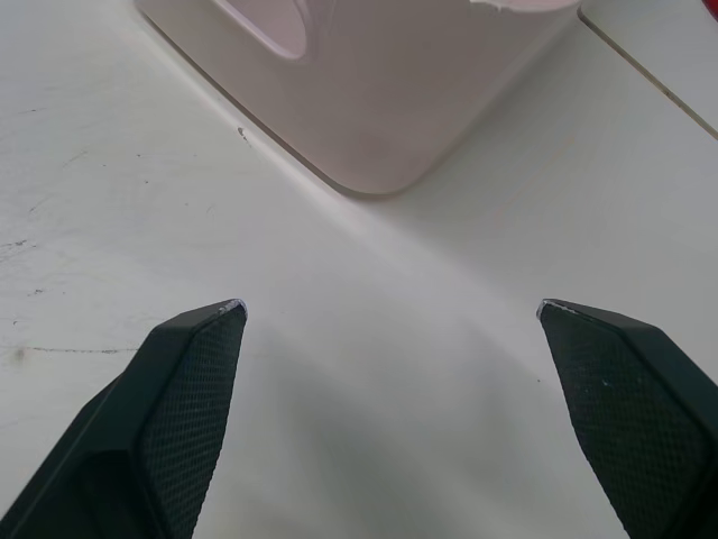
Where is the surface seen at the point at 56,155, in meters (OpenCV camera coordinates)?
(-0.102, -0.038, 0.145)

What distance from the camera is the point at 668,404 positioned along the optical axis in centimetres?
6.1

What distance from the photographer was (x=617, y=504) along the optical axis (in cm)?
7.2

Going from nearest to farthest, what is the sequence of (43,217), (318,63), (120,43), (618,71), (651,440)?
(651,440)
(318,63)
(43,217)
(120,43)
(618,71)

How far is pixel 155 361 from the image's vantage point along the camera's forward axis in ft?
0.219

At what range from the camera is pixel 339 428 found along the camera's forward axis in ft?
0.426

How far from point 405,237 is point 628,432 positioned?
0.108 meters

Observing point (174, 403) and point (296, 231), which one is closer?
point (174, 403)

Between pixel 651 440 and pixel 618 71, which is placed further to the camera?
pixel 618 71

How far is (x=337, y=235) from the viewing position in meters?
0.161

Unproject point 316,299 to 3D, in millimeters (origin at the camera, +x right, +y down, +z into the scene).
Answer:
(-15, 11, 150)

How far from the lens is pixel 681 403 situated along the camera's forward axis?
5.9 centimetres

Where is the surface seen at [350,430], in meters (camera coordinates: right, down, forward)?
(-0.003, 0.049, 0.131)

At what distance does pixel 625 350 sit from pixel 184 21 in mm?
162

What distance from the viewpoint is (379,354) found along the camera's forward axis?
5.80 inches

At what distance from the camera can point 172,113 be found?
0.160 metres

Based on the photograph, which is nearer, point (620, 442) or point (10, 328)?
point (620, 442)

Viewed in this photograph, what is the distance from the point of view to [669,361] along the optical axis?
6.6cm

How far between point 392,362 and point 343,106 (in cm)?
8.2

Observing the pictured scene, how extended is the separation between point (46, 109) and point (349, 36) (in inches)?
4.55

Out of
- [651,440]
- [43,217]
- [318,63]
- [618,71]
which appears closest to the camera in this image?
[651,440]

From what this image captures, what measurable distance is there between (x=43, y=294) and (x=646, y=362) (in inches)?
6.09

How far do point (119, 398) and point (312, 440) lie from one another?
0.073 meters
